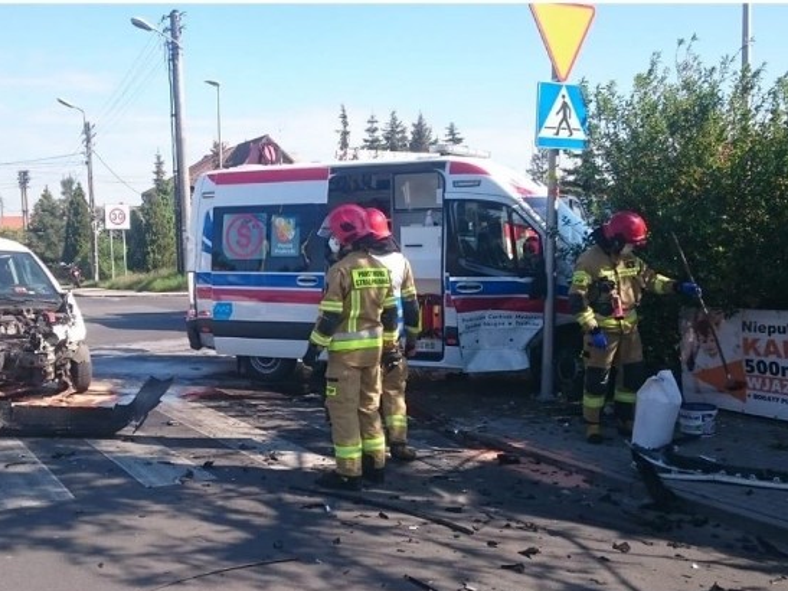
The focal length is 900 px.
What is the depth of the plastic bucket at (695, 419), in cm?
729.3
